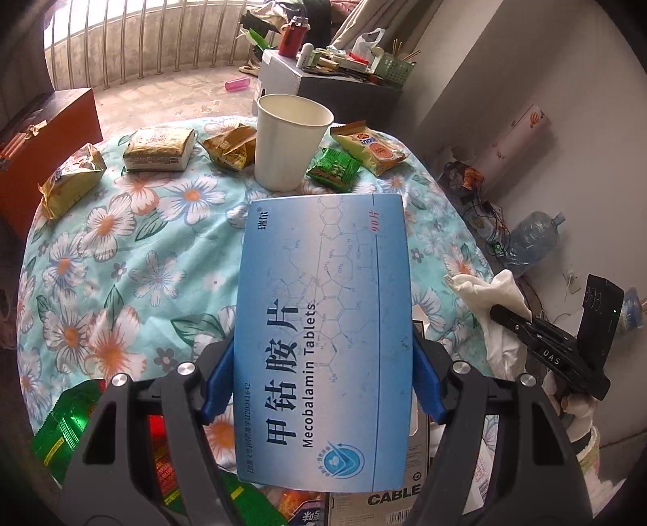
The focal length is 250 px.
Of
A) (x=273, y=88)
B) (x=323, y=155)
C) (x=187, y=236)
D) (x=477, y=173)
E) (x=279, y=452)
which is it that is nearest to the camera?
(x=279, y=452)

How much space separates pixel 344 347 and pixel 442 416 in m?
0.04

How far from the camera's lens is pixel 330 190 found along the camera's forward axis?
0.903ft

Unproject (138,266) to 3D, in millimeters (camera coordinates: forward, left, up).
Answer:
(157, 150, -7)

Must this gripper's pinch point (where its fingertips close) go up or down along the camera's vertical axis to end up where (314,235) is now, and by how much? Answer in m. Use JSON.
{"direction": "up", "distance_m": 0.044}

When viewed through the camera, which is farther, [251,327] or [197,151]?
[197,151]

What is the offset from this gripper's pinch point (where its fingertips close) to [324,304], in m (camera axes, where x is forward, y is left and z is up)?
(-0.040, 0.000, 0.018)

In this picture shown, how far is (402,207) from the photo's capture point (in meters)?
0.10

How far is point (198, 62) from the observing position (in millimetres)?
1303

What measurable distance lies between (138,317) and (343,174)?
25.1 centimetres

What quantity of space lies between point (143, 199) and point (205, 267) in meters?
0.10

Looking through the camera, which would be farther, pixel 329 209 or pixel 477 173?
pixel 477 173

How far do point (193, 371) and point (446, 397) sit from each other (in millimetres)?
83

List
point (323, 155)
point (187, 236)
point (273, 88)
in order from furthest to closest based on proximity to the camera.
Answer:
1. point (273, 88)
2. point (323, 155)
3. point (187, 236)

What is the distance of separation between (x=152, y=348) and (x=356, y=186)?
26.7cm

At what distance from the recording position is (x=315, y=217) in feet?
0.34

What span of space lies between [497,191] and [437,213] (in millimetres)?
1459

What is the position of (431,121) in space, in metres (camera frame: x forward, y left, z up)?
(1.088, -0.558, 0.718)

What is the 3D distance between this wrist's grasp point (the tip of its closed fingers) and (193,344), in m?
0.10

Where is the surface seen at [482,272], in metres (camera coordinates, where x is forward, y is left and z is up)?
(0.302, -0.222, -0.020)

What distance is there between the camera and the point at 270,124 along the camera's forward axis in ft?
0.60

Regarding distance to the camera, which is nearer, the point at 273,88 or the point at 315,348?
the point at 315,348

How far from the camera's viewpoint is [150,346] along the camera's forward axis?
135mm

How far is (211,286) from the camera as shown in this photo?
175mm

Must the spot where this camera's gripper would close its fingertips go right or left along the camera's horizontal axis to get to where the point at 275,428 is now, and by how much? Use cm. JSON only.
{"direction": "left", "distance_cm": 1.8}

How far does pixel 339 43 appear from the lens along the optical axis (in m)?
0.86

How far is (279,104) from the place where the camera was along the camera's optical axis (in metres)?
0.21
